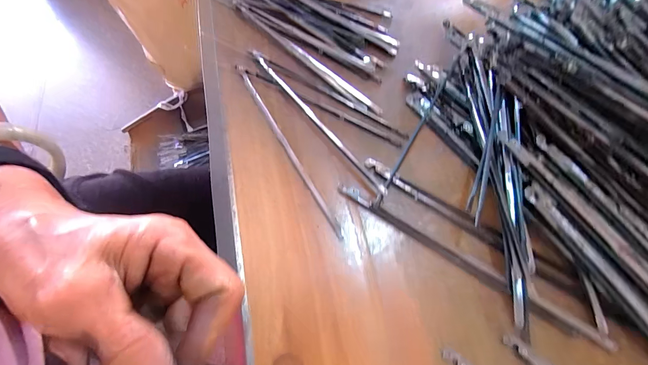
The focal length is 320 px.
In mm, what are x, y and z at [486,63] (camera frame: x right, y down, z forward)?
(122, -89, 241)

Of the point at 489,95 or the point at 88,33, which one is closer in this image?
the point at 489,95

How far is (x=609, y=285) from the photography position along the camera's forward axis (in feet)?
0.648

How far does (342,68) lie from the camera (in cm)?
29.0

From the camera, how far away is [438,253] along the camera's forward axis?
0.722 feet

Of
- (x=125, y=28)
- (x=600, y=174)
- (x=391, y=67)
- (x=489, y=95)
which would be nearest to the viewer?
(x=600, y=174)

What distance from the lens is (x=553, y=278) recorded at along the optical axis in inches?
8.30

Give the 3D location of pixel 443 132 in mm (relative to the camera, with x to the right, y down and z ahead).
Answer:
(96, -40, 256)

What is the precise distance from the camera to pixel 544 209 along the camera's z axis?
209 millimetres

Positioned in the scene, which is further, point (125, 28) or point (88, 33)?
point (88, 33)

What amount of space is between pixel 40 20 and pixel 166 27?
1228 mm

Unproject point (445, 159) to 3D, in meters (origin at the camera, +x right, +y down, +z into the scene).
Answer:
(0.095, -0.018, 0.250)

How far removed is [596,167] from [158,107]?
1.031 m

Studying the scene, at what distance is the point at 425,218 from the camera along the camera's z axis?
23.0 cm

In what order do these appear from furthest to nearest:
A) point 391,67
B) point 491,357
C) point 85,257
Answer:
point 391,67, point 491,357, point 85,257

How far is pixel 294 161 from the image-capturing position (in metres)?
0.247

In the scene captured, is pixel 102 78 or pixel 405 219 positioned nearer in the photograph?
pixel 405 219

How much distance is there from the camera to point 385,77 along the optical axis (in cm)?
28.8

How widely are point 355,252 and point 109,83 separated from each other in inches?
54.97

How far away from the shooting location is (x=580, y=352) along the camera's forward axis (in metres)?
0.192

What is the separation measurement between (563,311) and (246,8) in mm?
363

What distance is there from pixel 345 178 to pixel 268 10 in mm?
198

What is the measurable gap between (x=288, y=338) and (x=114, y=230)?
0.120m
